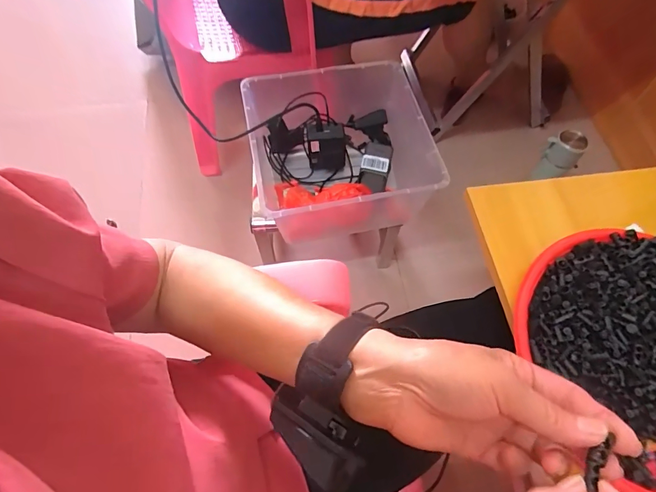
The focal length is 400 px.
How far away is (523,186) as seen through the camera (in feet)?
1.454

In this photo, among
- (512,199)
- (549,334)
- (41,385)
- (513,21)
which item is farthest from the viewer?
(513,21)

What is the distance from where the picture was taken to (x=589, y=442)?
20.4 cm

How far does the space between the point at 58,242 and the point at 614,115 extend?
1.433m

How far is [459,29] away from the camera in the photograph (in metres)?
1.188

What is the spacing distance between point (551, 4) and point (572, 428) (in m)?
0.941

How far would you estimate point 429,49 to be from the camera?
121.8 centimetres

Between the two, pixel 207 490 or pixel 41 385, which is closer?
pixel 41 385

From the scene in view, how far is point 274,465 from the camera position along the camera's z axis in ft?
1.043

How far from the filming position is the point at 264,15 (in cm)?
71.3

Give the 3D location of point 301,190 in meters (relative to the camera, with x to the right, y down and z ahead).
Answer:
(-0.045, -0.096, 0.704)

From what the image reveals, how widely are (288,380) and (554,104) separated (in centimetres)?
134.3

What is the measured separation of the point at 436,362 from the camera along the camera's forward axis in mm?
220

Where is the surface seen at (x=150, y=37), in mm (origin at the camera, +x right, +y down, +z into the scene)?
(-478, -567, 1126)

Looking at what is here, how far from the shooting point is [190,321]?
320mm

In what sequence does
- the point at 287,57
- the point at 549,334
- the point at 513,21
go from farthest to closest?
the point at 513,21
the point at 287,57
the point at 549,334

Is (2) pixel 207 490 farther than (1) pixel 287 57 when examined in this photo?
No

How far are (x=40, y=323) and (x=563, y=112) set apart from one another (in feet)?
4.793

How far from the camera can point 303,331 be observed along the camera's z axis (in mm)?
262

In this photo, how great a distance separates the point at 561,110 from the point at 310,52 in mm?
910

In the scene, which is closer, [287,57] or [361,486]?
[361,486]

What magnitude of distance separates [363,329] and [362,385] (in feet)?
0.113

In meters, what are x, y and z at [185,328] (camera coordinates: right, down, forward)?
(-0.112, 0.066, 0.328)
